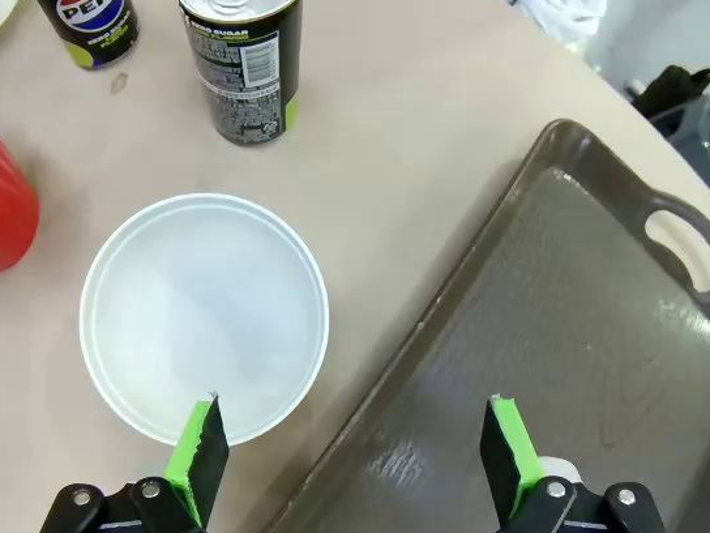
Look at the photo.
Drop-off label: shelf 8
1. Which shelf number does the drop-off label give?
The drop-off label says shelf 8.
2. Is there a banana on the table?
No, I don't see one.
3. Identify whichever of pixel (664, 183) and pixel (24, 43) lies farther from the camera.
pixel (664, 183)
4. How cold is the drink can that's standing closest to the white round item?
I can't tell how cold the can is from a photo.
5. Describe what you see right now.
I see a pale tabletop with a round white dish or lid, two dark drink cans, part of a red object and a large dark baking tray, with my black and green gripper fingers at the bottom.
